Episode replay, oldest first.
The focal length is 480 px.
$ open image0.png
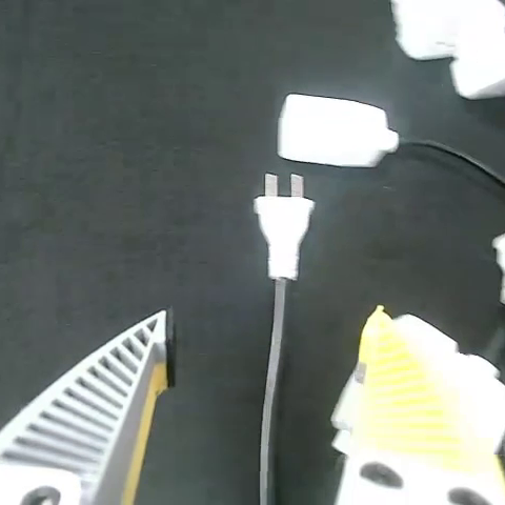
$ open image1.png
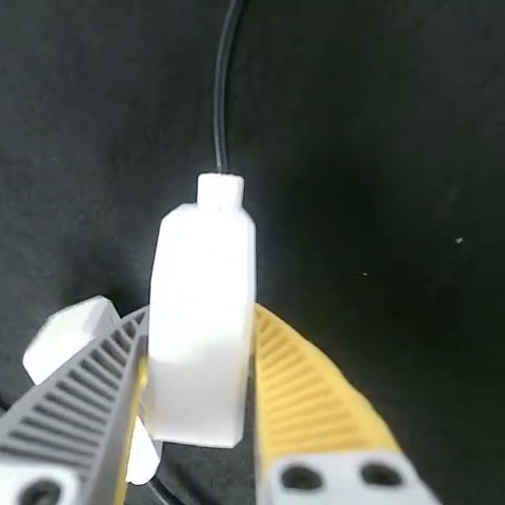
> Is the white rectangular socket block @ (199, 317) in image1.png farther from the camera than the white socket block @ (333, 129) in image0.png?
no
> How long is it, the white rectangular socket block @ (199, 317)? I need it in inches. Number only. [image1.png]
2.3
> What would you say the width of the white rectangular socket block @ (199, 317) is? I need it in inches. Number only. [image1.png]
0.9
